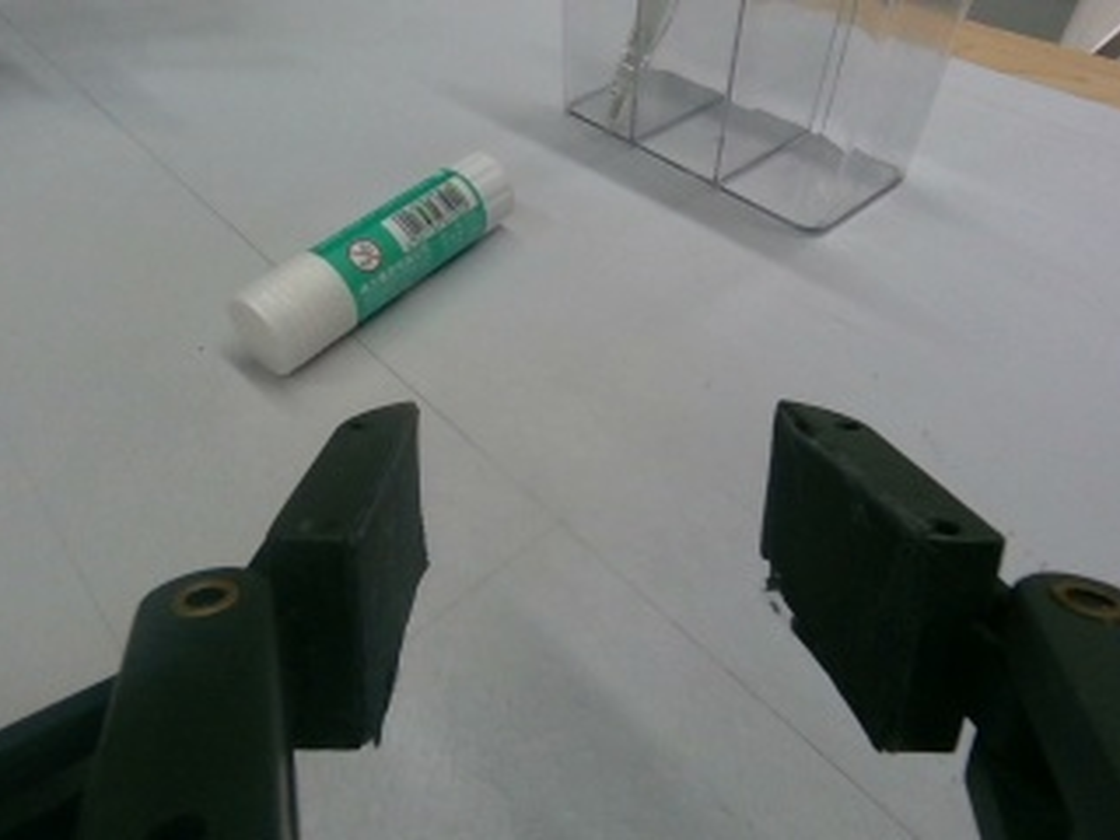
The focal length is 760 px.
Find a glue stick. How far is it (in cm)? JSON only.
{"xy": [341, 281], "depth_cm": 21.1}
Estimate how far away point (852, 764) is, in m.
0.142
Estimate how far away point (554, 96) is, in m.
0.328
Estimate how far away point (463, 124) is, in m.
0.313
